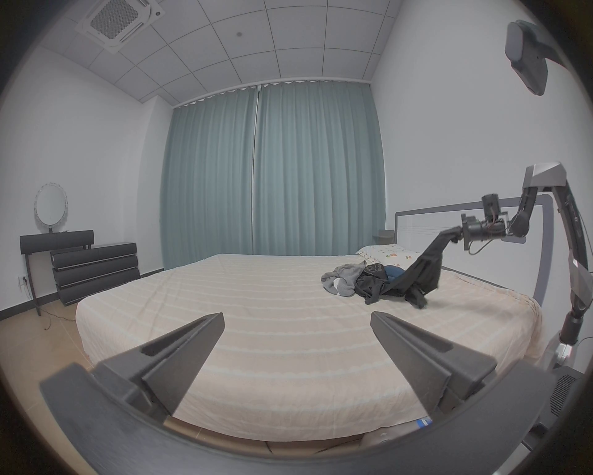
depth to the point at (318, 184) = 1.90 m.
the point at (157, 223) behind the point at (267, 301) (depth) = 1.41 m.
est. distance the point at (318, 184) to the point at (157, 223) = 2.51 m.
